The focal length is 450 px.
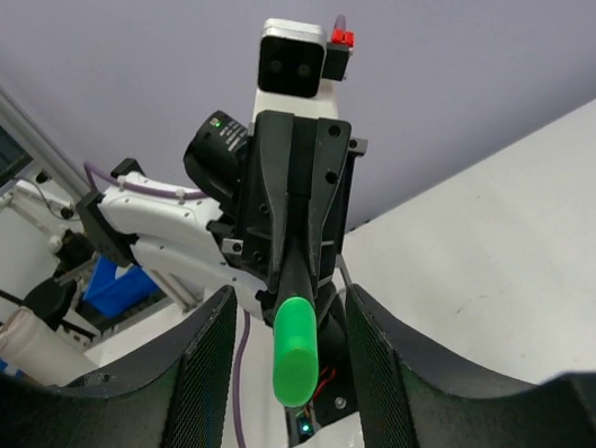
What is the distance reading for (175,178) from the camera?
2.434 feet

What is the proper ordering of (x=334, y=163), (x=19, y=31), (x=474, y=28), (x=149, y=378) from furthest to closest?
(x=474, y=28), (x=19, y=31), (x=334, y=163), (x=149, y=378)

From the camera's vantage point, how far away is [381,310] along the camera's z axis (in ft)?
0.373

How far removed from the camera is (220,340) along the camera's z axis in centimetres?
11.1

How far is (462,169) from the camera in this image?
31.67 inches

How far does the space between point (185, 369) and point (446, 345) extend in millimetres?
494

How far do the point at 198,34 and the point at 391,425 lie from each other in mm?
655

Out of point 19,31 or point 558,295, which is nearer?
point 558,295

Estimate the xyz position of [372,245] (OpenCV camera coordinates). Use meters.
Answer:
(0.122, 0.035, 0.729)

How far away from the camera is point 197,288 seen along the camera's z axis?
2.811ft

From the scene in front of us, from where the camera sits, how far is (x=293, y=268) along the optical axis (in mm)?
208

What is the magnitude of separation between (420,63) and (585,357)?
478mm

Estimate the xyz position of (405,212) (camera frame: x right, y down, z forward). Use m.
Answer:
(0.179, -0.019, 0.746)

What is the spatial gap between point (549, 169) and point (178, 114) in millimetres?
561

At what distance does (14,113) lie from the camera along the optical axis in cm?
64.0

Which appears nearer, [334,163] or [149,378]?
[149,378]

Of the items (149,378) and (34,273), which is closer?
(149,378)

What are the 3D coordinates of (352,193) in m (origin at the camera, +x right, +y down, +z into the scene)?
(0.098, -0.055, 0.807)

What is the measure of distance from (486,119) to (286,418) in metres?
0.579

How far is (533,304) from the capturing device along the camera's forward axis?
1.645 feet

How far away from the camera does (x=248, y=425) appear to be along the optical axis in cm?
57.4

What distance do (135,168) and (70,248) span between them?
1060 millimetres

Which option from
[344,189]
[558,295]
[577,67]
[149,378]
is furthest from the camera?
[577,67]
